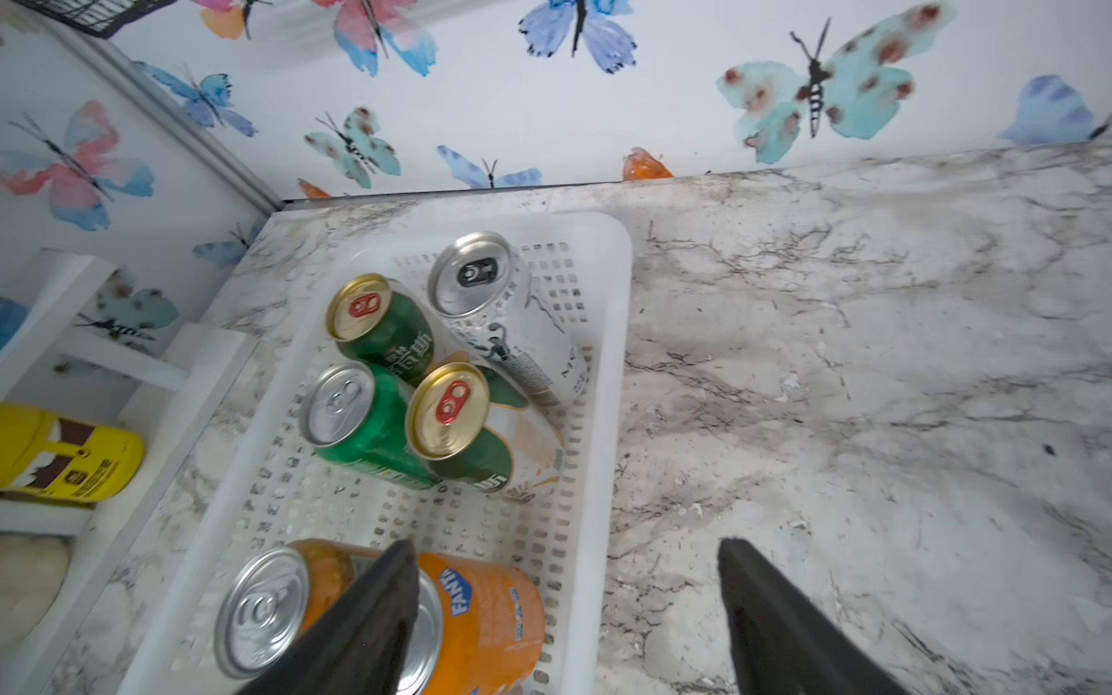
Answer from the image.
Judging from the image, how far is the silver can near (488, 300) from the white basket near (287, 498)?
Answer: 218 mm
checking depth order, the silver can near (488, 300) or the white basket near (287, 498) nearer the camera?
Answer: The silver can
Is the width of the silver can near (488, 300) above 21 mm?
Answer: Yes
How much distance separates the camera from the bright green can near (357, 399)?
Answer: 245 mm
